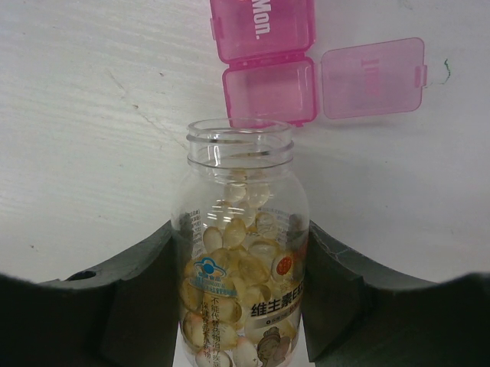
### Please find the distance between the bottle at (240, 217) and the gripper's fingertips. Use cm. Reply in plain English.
Measured from the fingertips, the bottle is 5.4 centimetres away.

